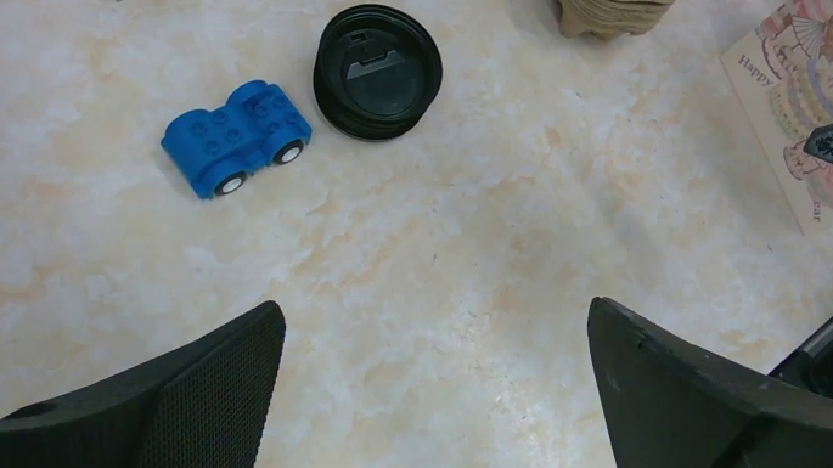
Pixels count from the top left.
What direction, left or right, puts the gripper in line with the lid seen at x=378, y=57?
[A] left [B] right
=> [A] left
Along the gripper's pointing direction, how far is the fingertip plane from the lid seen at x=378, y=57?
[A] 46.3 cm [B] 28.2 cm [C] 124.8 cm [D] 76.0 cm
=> [B] 28.2 cm
